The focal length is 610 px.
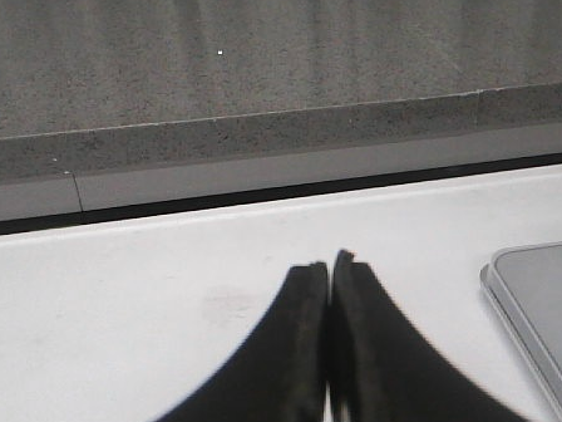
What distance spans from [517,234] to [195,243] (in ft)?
0.928

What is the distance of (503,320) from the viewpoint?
43.2cm

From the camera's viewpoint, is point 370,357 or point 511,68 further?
point 511,68

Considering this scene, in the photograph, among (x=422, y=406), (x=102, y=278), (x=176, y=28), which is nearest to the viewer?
(x=422, y=406)

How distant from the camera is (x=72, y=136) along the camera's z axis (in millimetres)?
523

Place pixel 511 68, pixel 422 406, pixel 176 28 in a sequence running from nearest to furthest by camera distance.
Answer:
pixel 422 406 → pixel 511 68 → pixel 176 28

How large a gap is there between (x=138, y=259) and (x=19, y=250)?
0.105 m

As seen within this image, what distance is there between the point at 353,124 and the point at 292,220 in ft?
0.339

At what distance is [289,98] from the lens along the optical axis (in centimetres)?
56.1

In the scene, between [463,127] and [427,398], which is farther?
[463,127]

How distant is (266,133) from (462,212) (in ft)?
0.641

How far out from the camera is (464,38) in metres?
0.678

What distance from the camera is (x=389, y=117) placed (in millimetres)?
557

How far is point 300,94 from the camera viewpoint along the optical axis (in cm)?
56.8

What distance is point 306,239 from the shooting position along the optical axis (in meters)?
0.541

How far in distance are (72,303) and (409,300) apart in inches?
10.15

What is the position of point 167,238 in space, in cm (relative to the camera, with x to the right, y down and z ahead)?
(-9.9, 2.3, 55.2)

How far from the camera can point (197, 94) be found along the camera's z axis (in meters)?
0.573

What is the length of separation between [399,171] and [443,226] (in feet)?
0.278

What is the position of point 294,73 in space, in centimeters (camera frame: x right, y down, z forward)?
(1.3, -13.8, 61.0)

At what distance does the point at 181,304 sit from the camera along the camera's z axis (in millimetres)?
485

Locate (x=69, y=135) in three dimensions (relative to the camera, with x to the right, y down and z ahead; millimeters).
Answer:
(-174, -63, 523)

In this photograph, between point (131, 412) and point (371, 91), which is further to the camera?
point (371, 91)
